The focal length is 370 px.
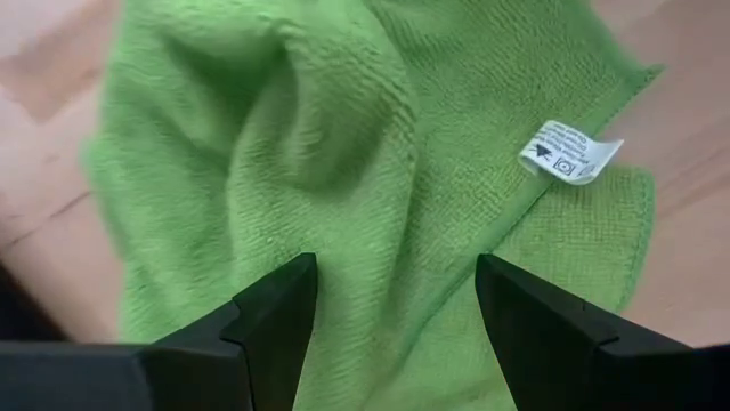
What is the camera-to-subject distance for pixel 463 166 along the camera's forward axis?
0.395 ft

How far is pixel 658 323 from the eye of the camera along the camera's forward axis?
5.88 inches

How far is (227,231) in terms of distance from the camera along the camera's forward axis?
0.391ft

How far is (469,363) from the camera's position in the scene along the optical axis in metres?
0.125

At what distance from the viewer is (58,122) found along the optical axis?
0.471 ft

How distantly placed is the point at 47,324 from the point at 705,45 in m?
0.277

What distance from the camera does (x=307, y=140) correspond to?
10.0 cm

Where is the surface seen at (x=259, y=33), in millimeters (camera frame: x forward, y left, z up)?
(91, 27, 44)

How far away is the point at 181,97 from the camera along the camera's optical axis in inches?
4.22

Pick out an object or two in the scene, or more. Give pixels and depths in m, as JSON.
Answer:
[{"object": "crumpled green towel", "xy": [376, 150], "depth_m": 0.104}, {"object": "white tag", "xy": [567, 151], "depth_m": 0.119}]

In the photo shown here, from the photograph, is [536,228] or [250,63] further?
[536,228]

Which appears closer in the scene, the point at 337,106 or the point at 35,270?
the point at 337,106

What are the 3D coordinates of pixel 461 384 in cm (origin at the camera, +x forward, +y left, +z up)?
(12.6, -3.2, -6.0)

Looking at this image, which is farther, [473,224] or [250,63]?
[473,224]

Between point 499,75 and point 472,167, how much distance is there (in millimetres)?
31

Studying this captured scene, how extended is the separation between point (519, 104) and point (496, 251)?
50mm

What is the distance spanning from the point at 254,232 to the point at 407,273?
1.98 inches

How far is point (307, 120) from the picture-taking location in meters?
0.097
